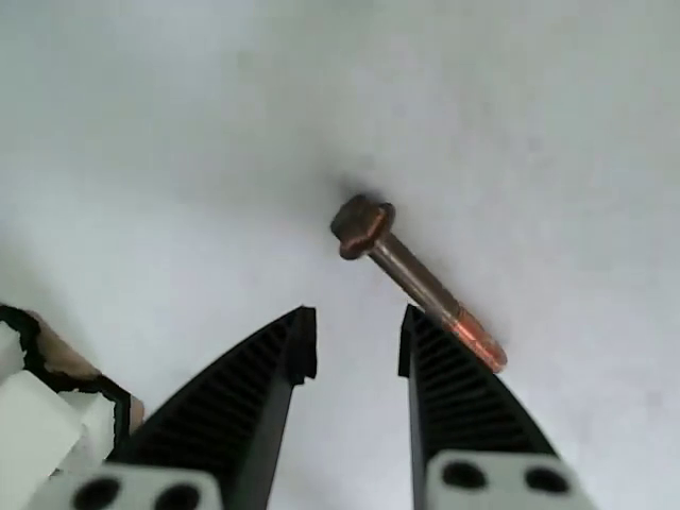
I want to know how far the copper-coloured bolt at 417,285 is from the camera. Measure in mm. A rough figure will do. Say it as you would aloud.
one hundred forty-six millimetres

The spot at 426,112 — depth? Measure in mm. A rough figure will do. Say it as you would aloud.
one hundred twenty-nine millimetres

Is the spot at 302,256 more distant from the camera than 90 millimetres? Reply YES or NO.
YES

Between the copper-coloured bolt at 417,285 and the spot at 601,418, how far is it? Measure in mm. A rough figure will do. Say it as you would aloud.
ninety millimetres

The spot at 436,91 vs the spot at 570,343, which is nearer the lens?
the spot at 436,91

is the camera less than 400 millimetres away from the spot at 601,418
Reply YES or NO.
YES

